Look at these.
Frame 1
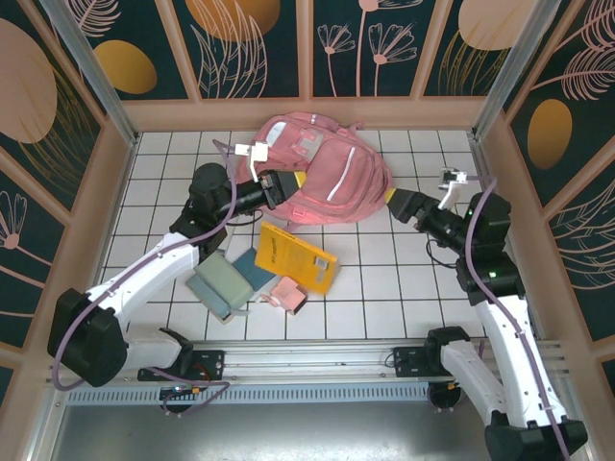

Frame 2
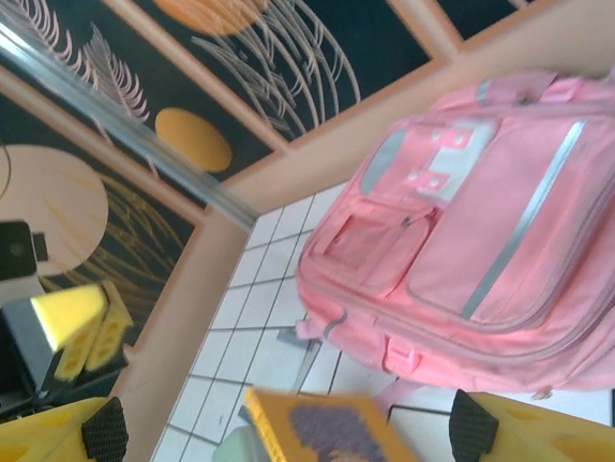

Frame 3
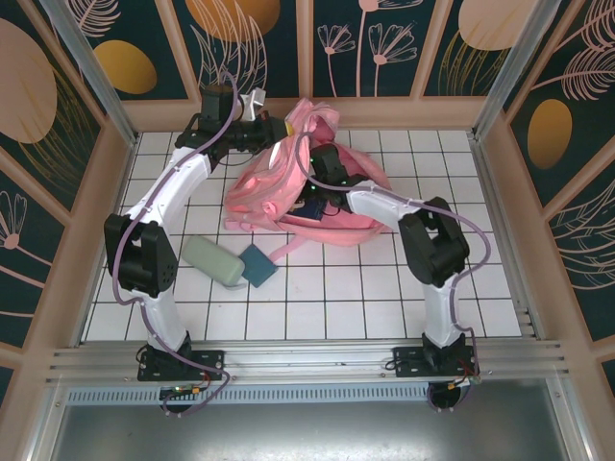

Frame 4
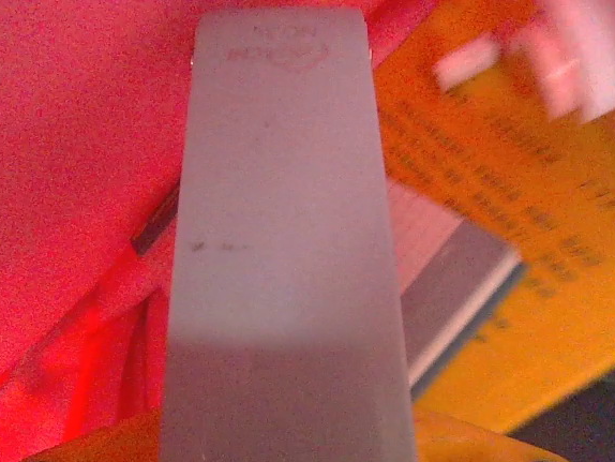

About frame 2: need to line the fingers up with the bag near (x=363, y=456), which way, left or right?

The answer is right.

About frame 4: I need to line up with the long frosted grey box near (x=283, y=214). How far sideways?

It comes to 0.1 centimetres to the left.

